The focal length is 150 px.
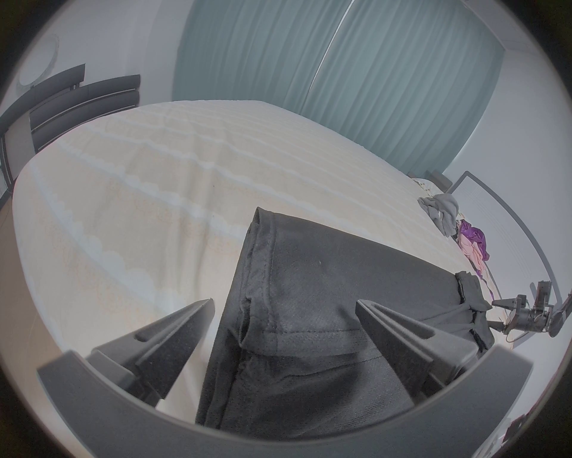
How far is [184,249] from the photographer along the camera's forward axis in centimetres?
10.1

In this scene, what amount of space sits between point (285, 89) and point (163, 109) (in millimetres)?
1305

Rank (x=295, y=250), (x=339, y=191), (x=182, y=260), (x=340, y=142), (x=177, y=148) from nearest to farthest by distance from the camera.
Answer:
(x=182, y=260) < (x=295, y=250) < (x=177, y=148) < (x=339, y=191) < (x=340, y=142)

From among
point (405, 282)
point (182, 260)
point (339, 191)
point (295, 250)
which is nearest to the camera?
point (182, 260)

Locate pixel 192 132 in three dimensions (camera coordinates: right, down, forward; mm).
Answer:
(-170, -177, 228)

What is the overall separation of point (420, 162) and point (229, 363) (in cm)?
205.7

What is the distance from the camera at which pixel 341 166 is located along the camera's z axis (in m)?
0.369

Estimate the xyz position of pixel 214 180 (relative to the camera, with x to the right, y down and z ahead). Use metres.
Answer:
(-0.080, -0.055, 0.161)

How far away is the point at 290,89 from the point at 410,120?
1173 millimetres

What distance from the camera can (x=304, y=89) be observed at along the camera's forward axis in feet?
3.599

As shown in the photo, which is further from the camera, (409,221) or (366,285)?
(409,221)

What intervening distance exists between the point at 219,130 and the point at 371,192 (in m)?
0.354

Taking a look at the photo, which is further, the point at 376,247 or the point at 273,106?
the point at 273,106

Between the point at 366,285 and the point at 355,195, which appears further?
the point at 355,195

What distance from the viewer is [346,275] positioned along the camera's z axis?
130mm

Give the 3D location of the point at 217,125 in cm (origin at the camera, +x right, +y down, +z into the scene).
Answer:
(-15.1, -22.9, 28.6)

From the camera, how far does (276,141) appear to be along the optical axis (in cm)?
32.1

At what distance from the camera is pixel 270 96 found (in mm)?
1186

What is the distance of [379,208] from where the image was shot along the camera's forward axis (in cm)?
27.9

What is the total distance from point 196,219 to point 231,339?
97mm

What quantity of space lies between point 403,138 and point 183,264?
1.878m

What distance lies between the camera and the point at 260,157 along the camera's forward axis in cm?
24.0

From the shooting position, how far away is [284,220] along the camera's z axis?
140 mm
